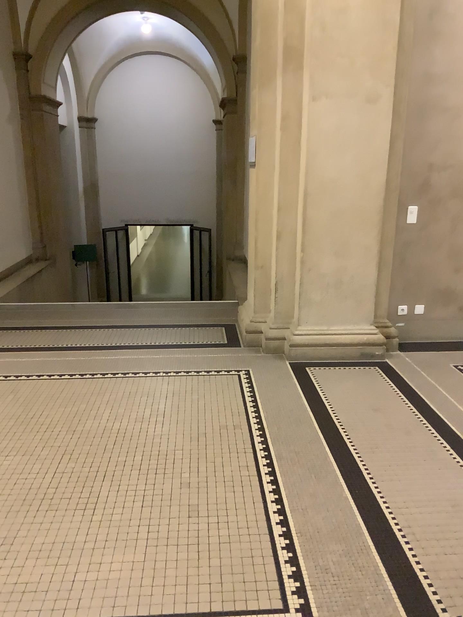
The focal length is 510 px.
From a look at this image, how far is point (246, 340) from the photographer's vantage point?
476 centimetres

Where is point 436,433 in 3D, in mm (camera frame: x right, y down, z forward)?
(1248, 801, 3107)

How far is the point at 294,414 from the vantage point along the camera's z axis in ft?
11.0

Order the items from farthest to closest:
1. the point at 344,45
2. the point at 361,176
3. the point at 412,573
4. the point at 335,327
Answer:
the point at 335,327 > the point at 361,176 > the point at 344,45 > the point at 412,573

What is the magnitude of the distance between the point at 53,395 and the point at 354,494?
2174 mm

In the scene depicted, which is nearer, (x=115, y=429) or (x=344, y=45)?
(x=115, y=429)

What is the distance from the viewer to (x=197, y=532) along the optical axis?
2.26m

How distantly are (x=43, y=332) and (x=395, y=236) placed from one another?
333 centimetres

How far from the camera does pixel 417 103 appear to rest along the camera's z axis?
419cm

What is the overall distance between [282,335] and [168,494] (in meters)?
2.12

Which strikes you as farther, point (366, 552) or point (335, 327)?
point (335, 327)

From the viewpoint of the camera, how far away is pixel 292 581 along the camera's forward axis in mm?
1988

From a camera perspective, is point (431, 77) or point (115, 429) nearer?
point (115, 429)

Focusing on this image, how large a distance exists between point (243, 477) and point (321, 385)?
1299mm

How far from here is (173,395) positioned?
3641mm

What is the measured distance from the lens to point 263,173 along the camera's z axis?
441 centimetres

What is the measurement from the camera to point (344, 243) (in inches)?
163

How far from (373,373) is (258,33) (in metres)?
2.93

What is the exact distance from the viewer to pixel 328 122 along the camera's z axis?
388 centimetres

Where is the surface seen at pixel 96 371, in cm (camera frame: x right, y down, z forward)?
(-106, 55, 405)

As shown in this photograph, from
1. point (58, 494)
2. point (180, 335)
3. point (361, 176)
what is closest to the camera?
point (58, 494)

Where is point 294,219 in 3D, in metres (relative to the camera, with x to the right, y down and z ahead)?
(0.52, -0.67, 4.19)

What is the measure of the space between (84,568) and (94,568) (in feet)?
0.13
